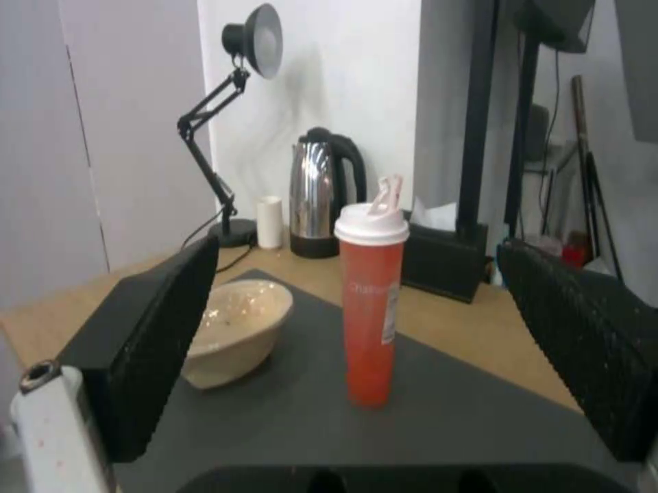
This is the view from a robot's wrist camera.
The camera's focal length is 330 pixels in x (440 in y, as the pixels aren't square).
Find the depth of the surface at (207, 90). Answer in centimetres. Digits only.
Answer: 122.5
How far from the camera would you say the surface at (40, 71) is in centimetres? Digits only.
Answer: 97.1
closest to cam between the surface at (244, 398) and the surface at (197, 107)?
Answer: surface at (244, 398)
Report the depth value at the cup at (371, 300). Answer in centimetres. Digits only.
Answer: 39.0
